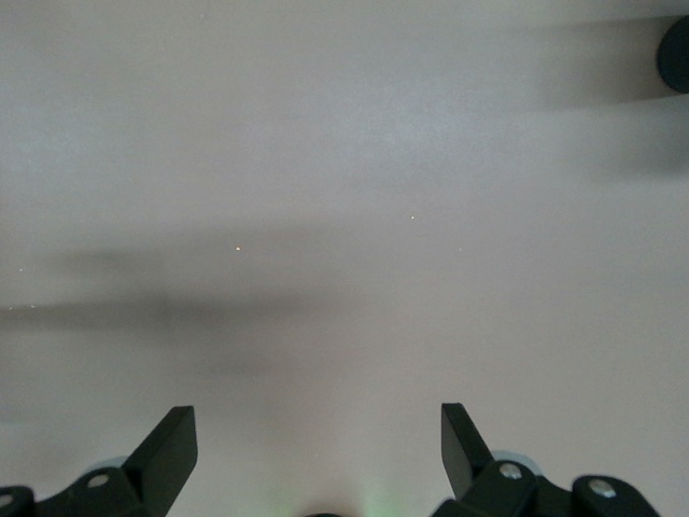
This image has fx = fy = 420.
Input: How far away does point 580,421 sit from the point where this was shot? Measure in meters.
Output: 0.644 m.
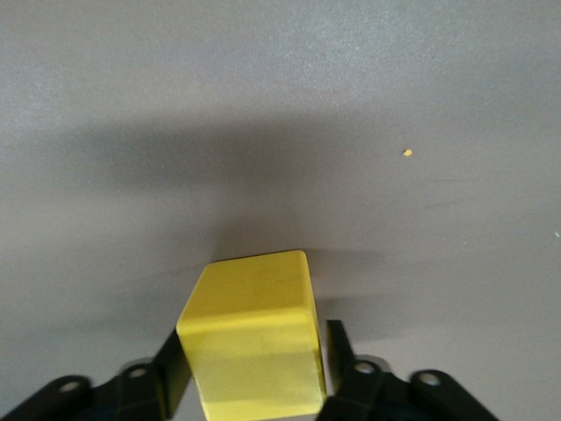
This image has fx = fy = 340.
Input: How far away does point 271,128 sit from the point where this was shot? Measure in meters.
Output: 0.144 m.
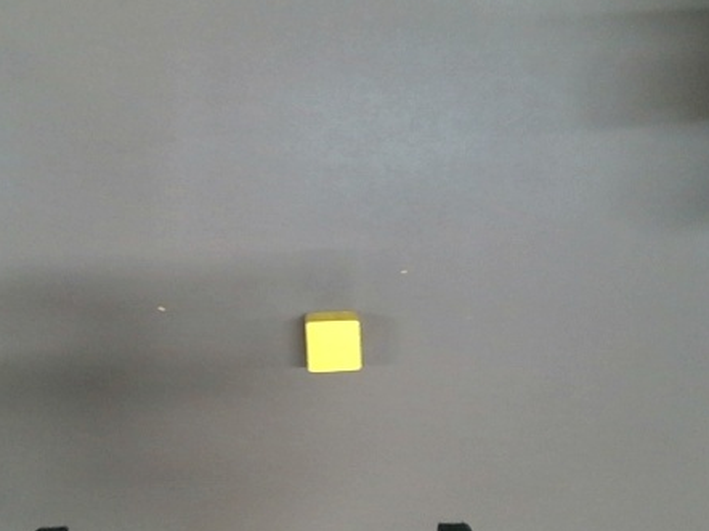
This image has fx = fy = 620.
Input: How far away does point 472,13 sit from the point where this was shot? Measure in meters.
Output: 0.601 m.
